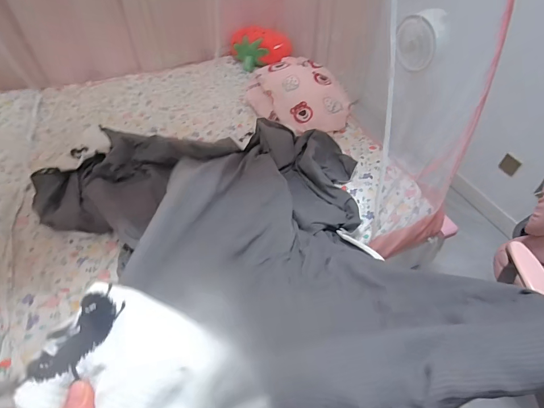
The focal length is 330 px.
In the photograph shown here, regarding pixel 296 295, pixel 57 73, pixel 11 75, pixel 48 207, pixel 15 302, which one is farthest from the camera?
pixel 57 73

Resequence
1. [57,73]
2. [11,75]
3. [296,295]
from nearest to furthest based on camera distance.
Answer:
[296,295] < [11,75] < [57,73]

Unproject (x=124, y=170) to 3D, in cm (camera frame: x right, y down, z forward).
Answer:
(-58.5, -13.4, 130.5)

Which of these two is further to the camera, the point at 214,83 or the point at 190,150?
the point at 214,83

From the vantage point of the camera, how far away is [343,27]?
2.057 meters

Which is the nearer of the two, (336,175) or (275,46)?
(336,175)

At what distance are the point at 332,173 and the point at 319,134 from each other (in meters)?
0.219

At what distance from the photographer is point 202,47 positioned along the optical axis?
1914 millimetres

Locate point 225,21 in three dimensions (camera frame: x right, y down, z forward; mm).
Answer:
(-261, -1034, 1861)

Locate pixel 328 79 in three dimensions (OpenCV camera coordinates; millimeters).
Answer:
(267, -586, 1538)

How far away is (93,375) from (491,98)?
6.841 ft

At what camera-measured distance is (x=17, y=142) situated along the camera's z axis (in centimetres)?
141.1

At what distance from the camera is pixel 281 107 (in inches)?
58.71

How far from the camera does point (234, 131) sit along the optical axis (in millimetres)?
1521

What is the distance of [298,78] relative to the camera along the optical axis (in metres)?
1.525

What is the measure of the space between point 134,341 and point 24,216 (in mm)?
1214

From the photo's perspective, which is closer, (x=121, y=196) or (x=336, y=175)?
(x=121, y=196)

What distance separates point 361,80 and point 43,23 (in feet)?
6.042

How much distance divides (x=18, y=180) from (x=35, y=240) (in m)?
0.301

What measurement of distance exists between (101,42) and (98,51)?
0.058 meters

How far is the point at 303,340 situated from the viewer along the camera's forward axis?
0.545m

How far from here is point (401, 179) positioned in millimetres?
1198

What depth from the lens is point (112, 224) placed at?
3.295ft
